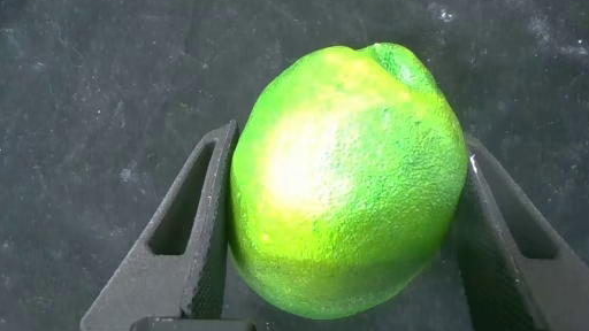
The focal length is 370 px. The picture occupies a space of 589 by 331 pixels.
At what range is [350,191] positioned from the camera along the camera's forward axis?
82 mm

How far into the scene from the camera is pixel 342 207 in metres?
0.082

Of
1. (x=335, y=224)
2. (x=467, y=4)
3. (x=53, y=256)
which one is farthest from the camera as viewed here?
(x=53, y=256)

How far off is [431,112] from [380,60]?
18 mm

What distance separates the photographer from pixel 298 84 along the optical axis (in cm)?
9.0

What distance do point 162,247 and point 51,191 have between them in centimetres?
8.5

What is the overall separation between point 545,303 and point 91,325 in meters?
0.088

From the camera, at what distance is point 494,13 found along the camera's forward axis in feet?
0.396

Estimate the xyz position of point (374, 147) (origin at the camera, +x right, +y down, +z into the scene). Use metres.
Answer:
(0.018, -0.004, 0.082)

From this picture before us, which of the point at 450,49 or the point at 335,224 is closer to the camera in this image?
the point at 335,224

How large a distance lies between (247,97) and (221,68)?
0.014m

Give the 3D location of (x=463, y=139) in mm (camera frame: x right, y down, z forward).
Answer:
(45, -7, 98)

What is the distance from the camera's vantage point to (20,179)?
148mm

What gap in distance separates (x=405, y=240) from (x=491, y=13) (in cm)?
8.6

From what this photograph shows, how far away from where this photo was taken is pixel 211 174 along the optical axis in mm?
105

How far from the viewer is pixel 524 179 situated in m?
0.127

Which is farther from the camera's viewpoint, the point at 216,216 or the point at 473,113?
the point at 473,113

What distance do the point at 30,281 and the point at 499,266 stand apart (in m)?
0.169

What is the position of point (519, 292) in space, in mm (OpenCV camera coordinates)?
(46, 26, 75)

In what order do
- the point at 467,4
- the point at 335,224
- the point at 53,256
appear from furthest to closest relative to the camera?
the point at 53,256
the point at 467,4
the point at 335,224

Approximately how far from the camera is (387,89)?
3.32 inches

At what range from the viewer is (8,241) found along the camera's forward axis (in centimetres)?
15.2

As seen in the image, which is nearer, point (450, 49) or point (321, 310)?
point (321, 310)
